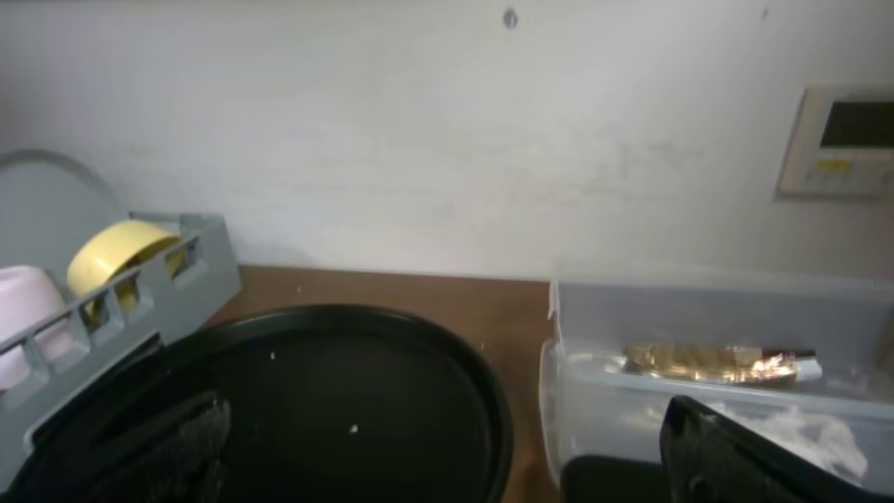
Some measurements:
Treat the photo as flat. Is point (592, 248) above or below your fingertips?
Above.
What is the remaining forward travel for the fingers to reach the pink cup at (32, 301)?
Approximately 25.4 cm.
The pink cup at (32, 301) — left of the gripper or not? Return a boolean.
True
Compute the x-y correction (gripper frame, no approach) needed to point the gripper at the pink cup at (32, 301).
34.9 cm left; 12.5 cm down.
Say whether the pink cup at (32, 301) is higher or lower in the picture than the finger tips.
Higher.
